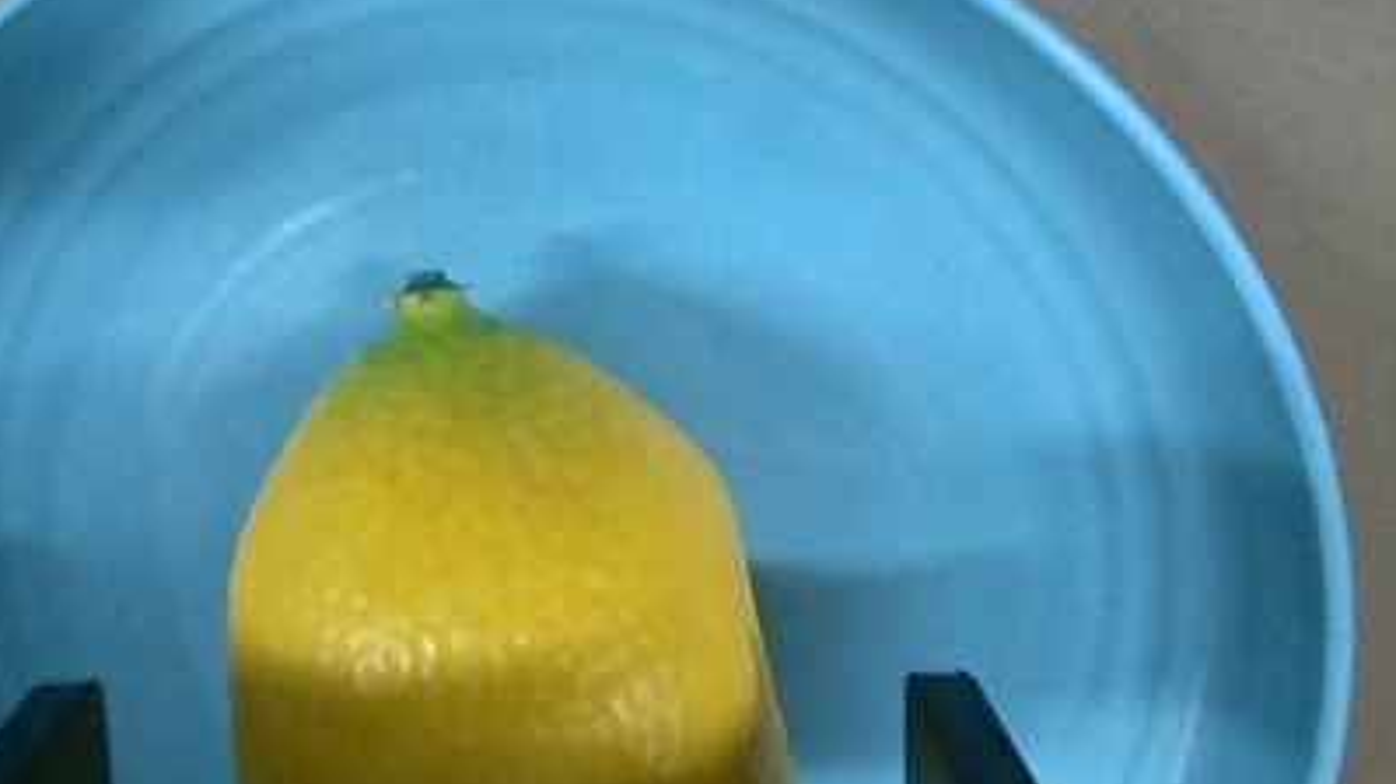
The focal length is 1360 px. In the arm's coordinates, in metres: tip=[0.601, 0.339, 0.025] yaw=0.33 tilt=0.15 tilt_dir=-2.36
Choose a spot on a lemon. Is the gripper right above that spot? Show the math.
Lemon: at (512, 670)
Spot straight below the gripper: (510, 694)
Gap right in the image ≈ 0.007 m
Gap up in the image ≈ 0.021 m
Image right, in the arm's axes = (cos(yaw), sin(yaw)) = (cos(0.33), sin(0.33)) = (0.946, 0.324)
Image up, in the arm's axes = (-sin(yaw), cos(yaw)) = (-0.324, 0.946)
Move = gap right · image right + gap up · image up = 0.007 · (0.946, 0.324) + 0.021 · (-0.324, 0.946) = (0.000, 0.022) m
Goal = tip + move = (0.601, 0.339) + (0.000, 0.022) = (0.601, 0.361) m
Length of the move = √(0.000² + 0.022²) = 0.022 m
Lined up (within 0.02 m)? 0.022 ≥ 0.02, so no
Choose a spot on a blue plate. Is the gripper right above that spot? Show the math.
Blue plate: at (526, 57)
Spot straight below the gripper: (510, 694)
Gap right in the image ≈ 0.000 m
Gap up in the image ≈ 0.075 m
Image right, in the arm's axes = (cos(yaw), sin(yaw)) = (cos(0.33), sin(0.33)) = (0.946, 0.324)
Image up, in the arm's axes = (-sin(yaw), cos(yaw)) = (-0.324, 0.946)
Move = gap right · image right + gap up · image up = 0.000 · (0.946, 0.324) + 0.075 · (-0.324, 0.946) = (-0.024, 0.071) m
Goal = tip + move = (0.601, 0.339) + (-0.024, 0.071) = (0.577, 0.410) m
Length of the move = √((-0.024)² + 0.071²) = 0.075 m
Lined up (within 0.02 m)? 0.075 ≥ 0.02, so no
